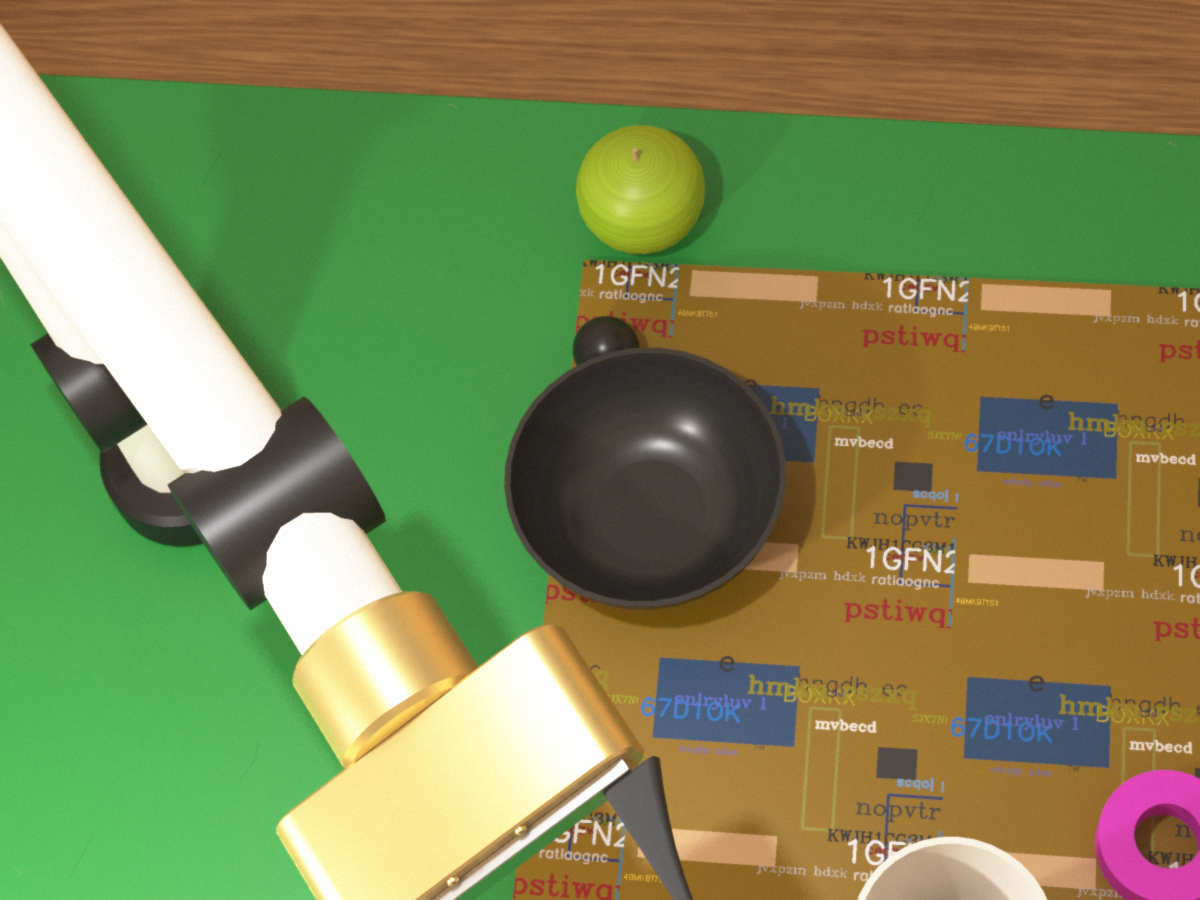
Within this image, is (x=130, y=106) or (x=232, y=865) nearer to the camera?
(x=232, y=865)

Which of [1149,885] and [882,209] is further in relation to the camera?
[882,209]

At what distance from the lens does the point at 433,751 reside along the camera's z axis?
1096mm

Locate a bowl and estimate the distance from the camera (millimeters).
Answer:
(645, 478), 1440 millimeters

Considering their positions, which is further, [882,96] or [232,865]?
[882,96]

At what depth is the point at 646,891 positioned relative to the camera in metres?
1.356

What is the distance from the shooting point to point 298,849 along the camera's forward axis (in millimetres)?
1109

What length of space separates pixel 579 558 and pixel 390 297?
192 mm

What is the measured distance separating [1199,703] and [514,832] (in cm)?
43.8

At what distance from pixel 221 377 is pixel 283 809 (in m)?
0.326

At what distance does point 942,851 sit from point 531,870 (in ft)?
0.731

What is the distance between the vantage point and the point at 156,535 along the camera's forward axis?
144.0cm

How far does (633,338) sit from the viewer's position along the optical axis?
1.448 meters

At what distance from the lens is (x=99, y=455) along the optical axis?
1480 millimetres

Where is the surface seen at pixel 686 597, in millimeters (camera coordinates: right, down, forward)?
(42, 72, 1363)

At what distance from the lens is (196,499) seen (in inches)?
44.50

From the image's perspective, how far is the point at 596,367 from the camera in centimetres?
142.2

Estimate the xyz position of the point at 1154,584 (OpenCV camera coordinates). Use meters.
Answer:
(0.279, 0.068, 1.398)
